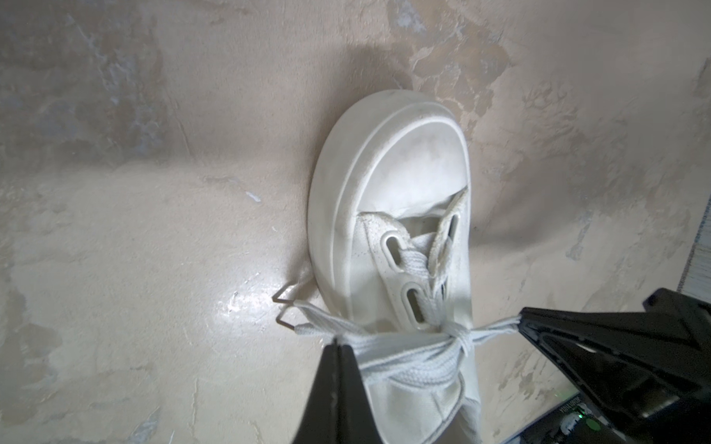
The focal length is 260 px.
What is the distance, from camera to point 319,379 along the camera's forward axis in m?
0.08

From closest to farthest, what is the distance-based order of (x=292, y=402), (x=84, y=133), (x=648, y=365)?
(x=84, y=133) → (x=648, y=365) → (x=292, y=402)

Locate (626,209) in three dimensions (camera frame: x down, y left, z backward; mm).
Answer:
(-15, -322, -336)

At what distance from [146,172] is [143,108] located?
0.097 ft

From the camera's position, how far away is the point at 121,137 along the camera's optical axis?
0.12m

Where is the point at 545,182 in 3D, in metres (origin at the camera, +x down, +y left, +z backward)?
(-0.035, -0.179, -0.259)

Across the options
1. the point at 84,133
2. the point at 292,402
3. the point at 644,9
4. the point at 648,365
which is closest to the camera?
the point at 84,133

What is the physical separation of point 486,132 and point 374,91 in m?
0.10

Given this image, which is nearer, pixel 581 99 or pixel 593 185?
pixel 581 99

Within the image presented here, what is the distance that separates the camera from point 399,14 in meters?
0.16

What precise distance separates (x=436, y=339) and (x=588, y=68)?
265 mm

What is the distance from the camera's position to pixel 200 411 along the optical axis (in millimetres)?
178

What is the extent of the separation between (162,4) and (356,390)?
0.17 metres

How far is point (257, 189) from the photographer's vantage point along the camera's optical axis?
15.1 cm

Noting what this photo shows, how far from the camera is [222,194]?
144 millimetres

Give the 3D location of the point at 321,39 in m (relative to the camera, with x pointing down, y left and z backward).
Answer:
(-0.096, 0.020, -0.142)

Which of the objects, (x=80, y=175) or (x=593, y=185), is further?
(x=593, y=185)

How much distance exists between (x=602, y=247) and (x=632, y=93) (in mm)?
162

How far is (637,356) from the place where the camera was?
0.16 meters

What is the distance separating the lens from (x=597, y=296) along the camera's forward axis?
1.215ft

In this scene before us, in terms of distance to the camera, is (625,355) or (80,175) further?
(625,355)

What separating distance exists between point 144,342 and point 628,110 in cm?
45.6

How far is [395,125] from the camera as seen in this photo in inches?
4.89
